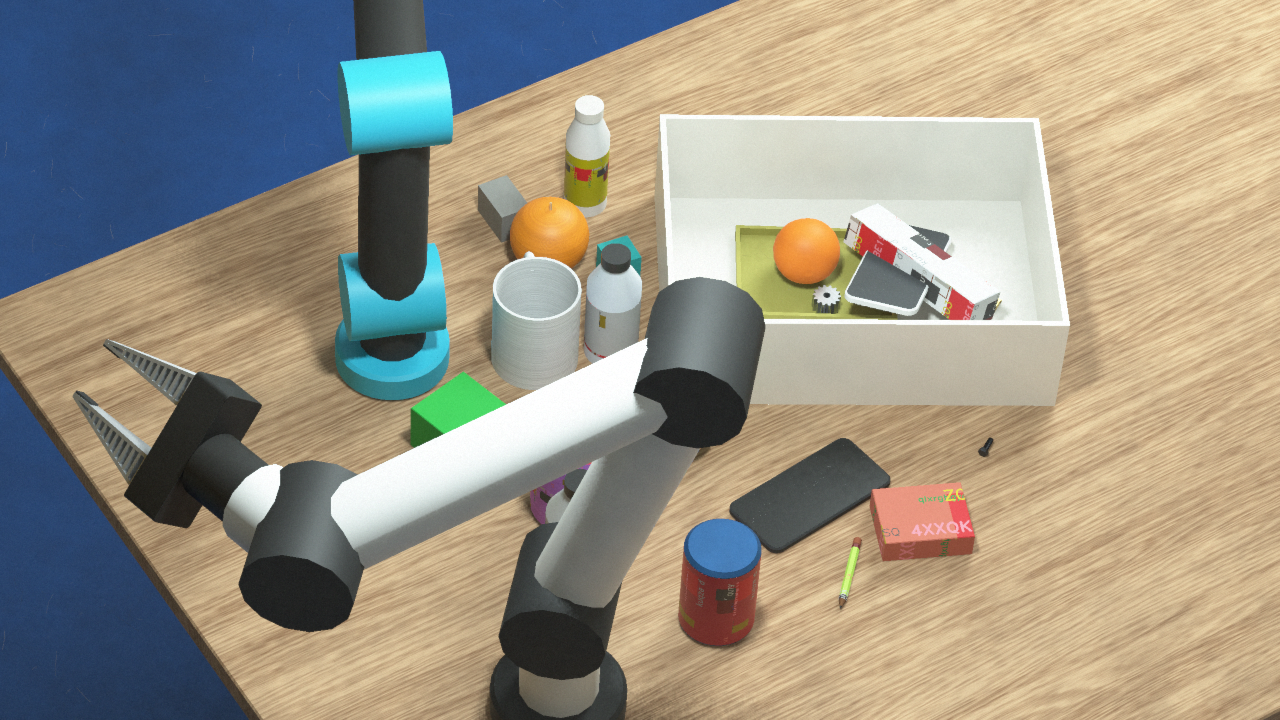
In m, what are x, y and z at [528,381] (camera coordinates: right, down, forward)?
(-0.113, 0.022, 3.848)

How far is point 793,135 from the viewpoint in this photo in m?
3.99

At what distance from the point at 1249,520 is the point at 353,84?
3.285 feet

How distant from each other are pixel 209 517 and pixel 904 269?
770 mm

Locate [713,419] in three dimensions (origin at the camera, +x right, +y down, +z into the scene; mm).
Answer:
(62, 50, 3170)

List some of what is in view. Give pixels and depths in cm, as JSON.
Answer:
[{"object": "phone", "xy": [809, 495], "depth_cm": 376.6}, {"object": "gear", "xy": [826, 300], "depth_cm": 392.8}]

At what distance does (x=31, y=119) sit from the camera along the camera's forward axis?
16.633 ft

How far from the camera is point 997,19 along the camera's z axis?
427.2cm

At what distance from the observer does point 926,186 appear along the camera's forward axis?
405.0 centimetres

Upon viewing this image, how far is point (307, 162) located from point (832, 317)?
4.277 ft

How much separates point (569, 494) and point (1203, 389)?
2.398ft

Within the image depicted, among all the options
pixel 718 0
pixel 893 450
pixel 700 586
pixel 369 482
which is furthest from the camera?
pixel 718 0

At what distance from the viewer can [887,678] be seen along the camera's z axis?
11.888 feet

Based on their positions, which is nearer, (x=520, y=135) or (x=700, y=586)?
(x=700, y=586)

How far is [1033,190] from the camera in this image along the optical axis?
398.3 centimetres

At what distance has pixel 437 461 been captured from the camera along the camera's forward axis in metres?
3.17

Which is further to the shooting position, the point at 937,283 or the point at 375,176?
the point at 937,283

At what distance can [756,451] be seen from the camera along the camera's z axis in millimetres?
3813
